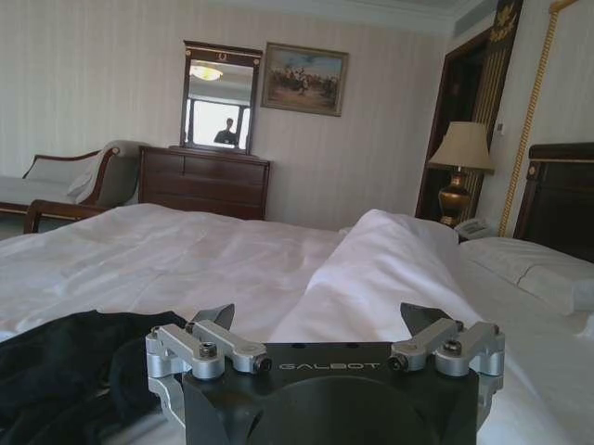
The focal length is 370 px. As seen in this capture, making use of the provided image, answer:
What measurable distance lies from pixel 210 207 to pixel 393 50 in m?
2.278

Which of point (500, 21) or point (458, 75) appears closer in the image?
point (500, 21)

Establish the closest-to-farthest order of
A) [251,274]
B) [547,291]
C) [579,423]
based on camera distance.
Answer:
[579,423], [251,274], [547,291]

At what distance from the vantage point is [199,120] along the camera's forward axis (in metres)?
3.542

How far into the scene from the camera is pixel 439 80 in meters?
3.542

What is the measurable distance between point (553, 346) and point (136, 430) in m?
0.980

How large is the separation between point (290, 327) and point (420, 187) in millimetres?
3511

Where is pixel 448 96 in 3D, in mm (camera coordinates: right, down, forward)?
(1403, -1218, 3401)

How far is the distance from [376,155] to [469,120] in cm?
88.4

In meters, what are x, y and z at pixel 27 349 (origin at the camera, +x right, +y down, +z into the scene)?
(-0.383, 0.174, 0.514)

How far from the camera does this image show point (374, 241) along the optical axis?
1.639 ft

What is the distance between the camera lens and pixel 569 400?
2.291 feet

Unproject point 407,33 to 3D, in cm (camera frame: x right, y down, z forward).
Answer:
(104.0, -183.9, 345.6)

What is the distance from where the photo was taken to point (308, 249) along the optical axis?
1394 millimetres

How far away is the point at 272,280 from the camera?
101.3 centimetres

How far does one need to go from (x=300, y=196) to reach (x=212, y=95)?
1.287 m

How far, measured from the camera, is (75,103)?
350.3 centimetres

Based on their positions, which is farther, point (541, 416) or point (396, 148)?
point (396, 148)

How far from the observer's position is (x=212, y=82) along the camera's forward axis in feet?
11.394

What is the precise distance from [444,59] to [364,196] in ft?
4.898

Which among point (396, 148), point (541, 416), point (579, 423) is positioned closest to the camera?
point (541, 416)

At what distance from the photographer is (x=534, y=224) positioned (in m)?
1.953
